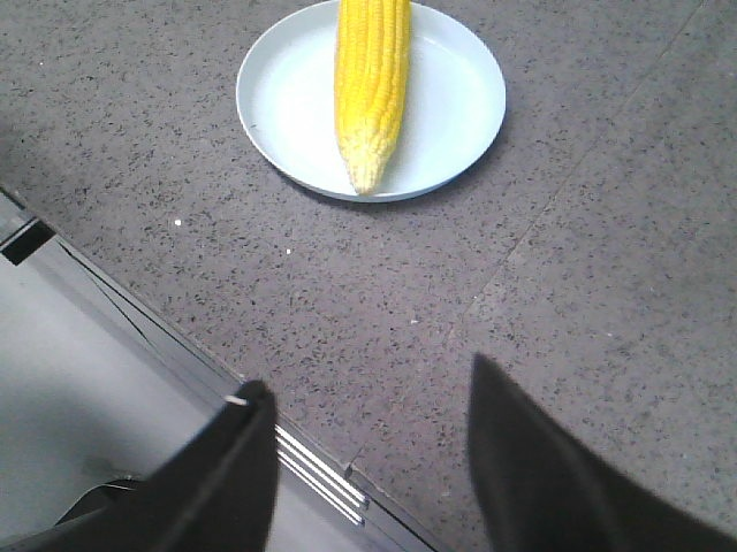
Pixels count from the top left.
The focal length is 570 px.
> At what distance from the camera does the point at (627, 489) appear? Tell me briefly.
Estimated at 7.3 cm.
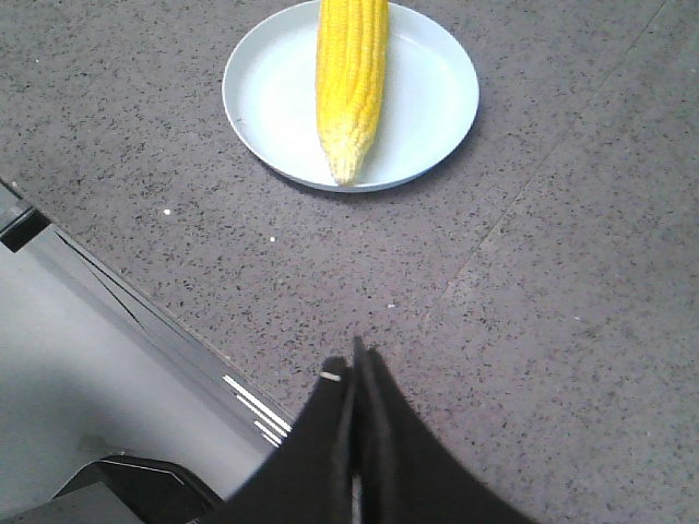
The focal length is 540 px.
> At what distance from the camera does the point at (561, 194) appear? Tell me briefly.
Estimated at 37.2 cm.
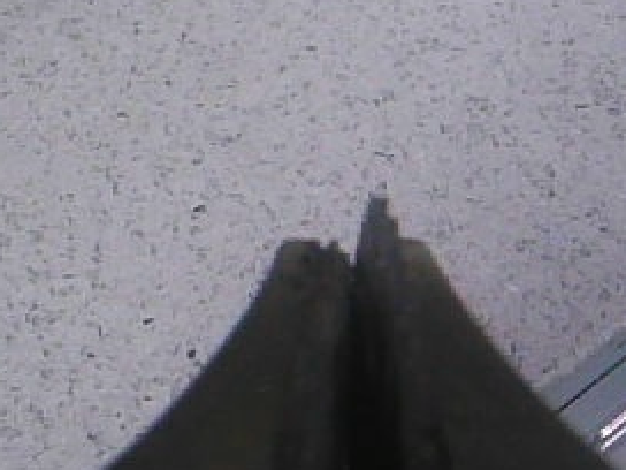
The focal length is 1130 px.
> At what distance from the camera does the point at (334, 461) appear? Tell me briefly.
Estimated at 8.4 cm.
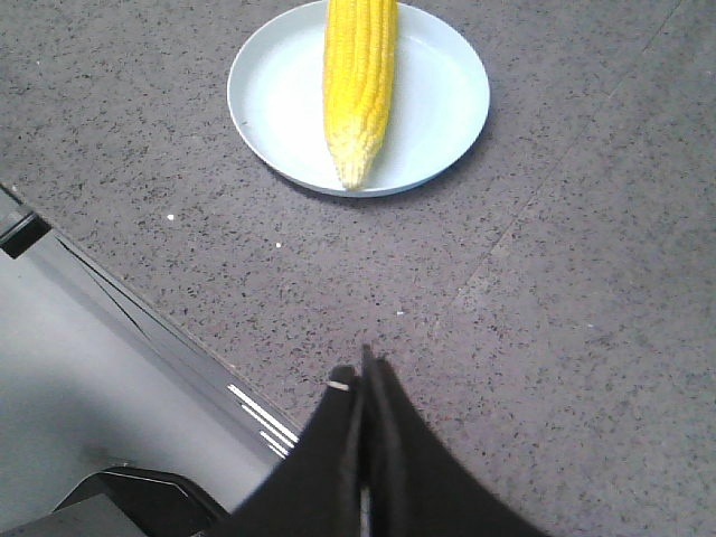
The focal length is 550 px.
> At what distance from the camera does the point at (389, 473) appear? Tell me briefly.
Estimated at 7.5 cm.
